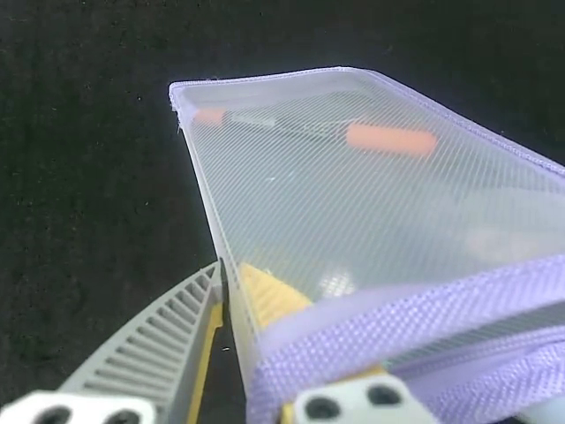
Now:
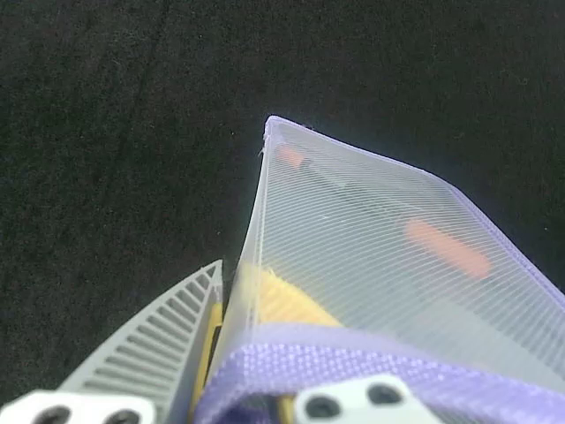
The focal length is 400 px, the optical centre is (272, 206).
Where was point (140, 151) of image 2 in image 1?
[48, 136]
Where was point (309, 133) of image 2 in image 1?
[216, 85]
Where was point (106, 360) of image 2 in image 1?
on the gripper
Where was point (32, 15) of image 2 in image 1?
out of view
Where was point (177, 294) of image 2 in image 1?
on the gripper
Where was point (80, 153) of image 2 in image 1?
out of view
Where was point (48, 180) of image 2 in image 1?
out of view
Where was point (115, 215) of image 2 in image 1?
[37, 206]
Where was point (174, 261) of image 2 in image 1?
[107, 240]
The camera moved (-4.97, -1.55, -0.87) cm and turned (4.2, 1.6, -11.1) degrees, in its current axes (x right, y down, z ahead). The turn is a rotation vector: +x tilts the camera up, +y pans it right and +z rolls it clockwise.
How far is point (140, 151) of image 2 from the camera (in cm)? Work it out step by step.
Same point in image 1: (48, 136)
Lens distortion: small
Corrected for the turn = (48, 136) rotated by (-4.2, -1.6, 11.1) degrees = (51, 122)
Parallax in x = 51 − 140 = -89 px
Pixels from centre = 51 − 272 = -221 px
Depth = (focal length × move right − pixels from centre × move ahead) ÷ parallax = (400 × (-4.97) − (-221) × (-0.87)) ÷ (-89) = (-1988 − 192.27) ÷ (-89) = -2180.27 ÷ (-89) = 24.5 cm
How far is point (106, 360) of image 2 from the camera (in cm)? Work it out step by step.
Same point in image 1: it moves with the camera, so can't triangulate
Depth by eye ≈ 8.5 cm
